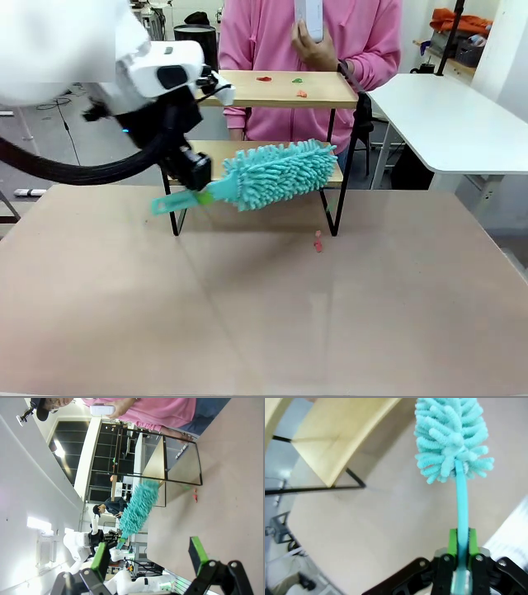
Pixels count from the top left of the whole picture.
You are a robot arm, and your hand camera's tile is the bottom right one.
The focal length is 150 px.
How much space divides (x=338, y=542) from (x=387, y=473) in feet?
0.756

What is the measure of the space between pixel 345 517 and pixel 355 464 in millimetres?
144

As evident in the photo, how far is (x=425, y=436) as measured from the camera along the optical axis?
0.442 ft

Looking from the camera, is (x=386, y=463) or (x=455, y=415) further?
(x=386, y=463)

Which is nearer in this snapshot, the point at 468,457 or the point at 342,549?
the point at 468,457

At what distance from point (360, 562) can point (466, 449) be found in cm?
38.3

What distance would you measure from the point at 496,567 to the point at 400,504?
12.48 inches

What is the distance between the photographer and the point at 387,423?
36.8 centimetres

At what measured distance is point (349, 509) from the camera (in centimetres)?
37.3

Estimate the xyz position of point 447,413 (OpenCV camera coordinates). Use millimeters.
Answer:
(42, -79, 108)

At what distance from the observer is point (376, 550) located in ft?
1.277

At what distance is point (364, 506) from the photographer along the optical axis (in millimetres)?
377

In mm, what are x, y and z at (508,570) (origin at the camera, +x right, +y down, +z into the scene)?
(74, 45, 74)

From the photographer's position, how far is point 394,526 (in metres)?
0.389

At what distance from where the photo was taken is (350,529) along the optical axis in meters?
0.377

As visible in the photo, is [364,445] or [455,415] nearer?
[455,415]

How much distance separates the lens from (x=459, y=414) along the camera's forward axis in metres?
0.115
